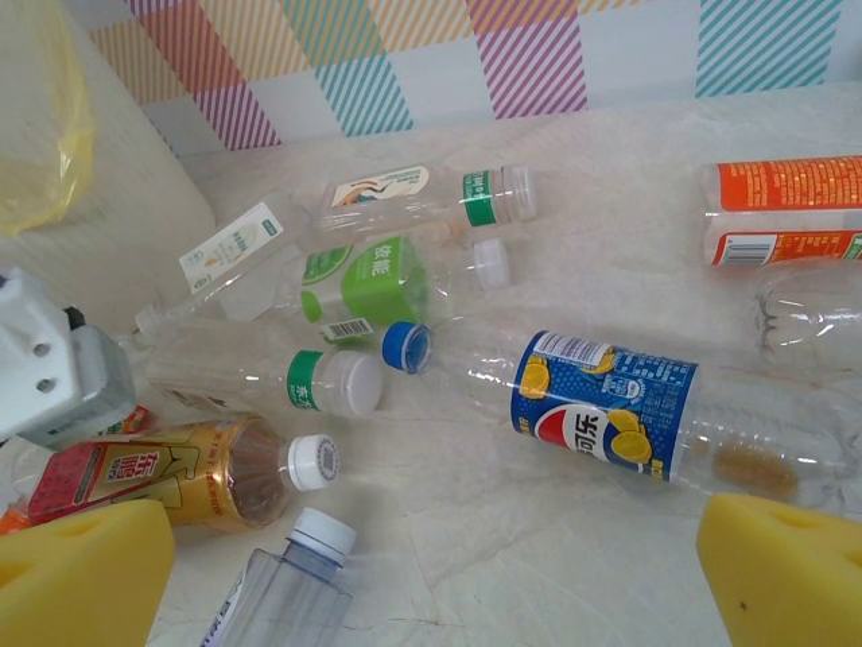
Q: If you stuck a marker halfway between the blue-labelled bottle seen at (710, 427) and the white cap seen at (321, 533), which side of the marker would the blue-labelled bottle seen at (710, 427) be on, left or right?
A: right
Q: After turning this image 90 degrees to the left, is the blue-labelled bottle seen at (710, 427) in the top or bottom half?
A: top
